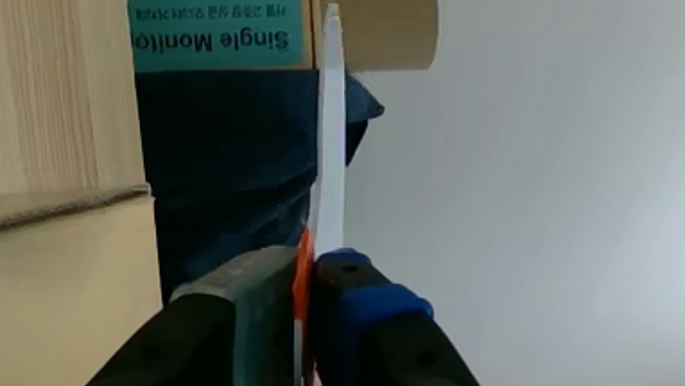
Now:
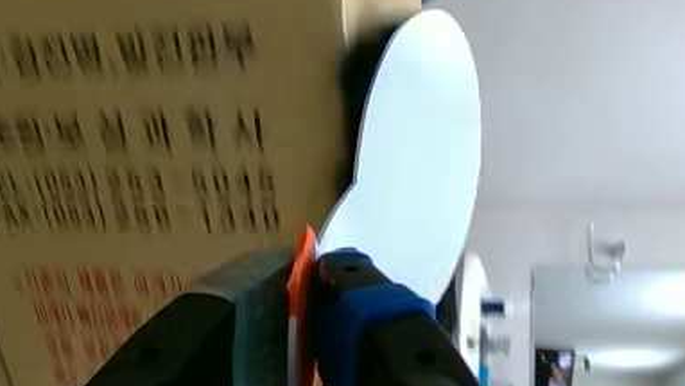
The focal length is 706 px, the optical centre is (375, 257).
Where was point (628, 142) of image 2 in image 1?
[502, 356]
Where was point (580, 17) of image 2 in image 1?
[443, 249]
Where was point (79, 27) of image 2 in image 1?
out of view
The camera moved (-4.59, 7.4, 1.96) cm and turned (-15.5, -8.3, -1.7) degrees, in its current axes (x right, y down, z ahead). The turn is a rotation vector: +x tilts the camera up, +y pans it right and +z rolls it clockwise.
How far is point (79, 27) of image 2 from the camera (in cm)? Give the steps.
In image 1: out of view, so can't triangulate
Depth ≈ 13.7 cm
